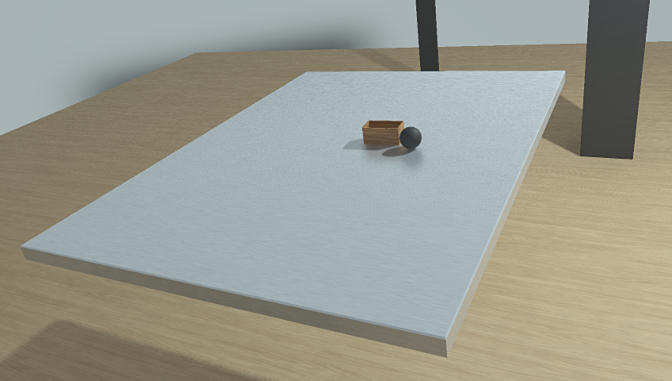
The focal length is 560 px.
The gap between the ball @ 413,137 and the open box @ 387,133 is 0.9 centimetres.
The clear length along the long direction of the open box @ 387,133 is 7.3 centimetres.
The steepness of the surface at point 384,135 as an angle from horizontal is 90°.
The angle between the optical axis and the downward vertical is 64°.
